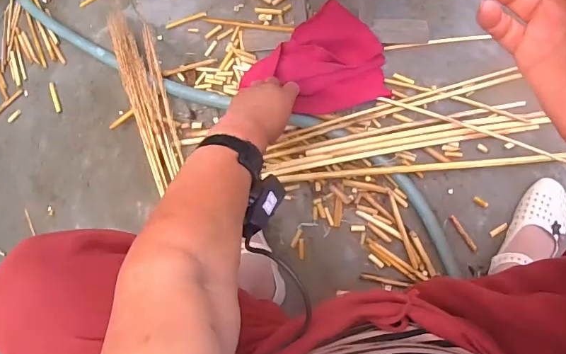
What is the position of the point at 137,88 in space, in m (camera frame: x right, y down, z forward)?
(-0.246, -0.152, 0.699)

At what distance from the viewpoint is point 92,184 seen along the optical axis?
773 millimetres

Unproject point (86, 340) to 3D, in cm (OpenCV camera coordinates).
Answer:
(-15.5, 12.0, 29.4)

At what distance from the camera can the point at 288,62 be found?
64.0cm

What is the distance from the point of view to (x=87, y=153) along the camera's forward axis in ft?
2.534

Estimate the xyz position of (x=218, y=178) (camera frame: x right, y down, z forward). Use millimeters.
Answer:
(-55, 1, 368)

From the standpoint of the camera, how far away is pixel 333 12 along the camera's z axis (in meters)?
0.612

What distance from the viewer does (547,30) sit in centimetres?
20.0

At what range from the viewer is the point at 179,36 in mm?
711

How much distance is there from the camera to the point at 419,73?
2.075 ft

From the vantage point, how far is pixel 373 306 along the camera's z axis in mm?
359

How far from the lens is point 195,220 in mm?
317
